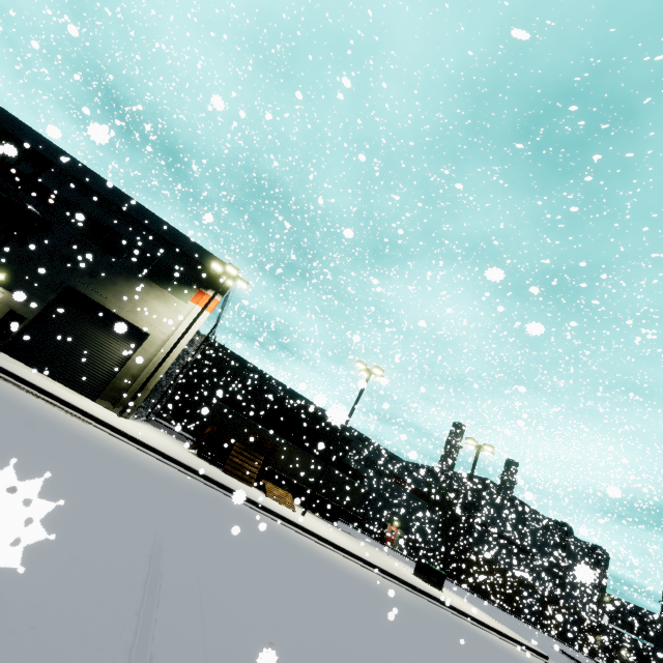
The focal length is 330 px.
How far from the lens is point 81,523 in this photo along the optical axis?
448 cm

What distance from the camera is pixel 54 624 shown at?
2.63 meters

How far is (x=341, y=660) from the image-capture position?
4.77 m

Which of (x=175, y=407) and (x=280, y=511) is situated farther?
(x=175, y=407)

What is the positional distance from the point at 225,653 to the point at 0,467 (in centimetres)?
413

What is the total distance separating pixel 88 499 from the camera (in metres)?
5.37

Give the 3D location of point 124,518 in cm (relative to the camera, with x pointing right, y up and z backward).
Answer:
(-339, -307, -545)

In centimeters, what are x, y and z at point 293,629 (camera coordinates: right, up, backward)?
(-56, -440, -490)

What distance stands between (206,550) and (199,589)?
1779 mm

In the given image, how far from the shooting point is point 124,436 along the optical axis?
1271 cm

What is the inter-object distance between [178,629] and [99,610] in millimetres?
832

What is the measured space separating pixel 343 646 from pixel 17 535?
659cm

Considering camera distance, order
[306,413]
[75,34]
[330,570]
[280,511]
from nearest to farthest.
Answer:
[75,34], [330,570], [280,511], [306,413]

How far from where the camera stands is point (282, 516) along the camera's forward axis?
14297 millimetres

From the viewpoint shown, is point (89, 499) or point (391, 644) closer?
point (89, 499)

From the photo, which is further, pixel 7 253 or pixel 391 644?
pixel 7 253

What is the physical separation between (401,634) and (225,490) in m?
8.44

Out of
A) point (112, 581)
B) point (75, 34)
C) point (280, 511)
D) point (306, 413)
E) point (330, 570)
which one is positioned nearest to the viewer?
point (112, 581)

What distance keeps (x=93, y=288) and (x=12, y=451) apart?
1634 centimetres

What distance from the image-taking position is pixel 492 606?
146ft

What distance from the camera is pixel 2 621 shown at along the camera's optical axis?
240cm

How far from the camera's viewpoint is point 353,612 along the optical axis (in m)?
7.38

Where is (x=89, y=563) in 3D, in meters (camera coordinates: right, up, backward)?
(-2.69, -2.58, -3.69)
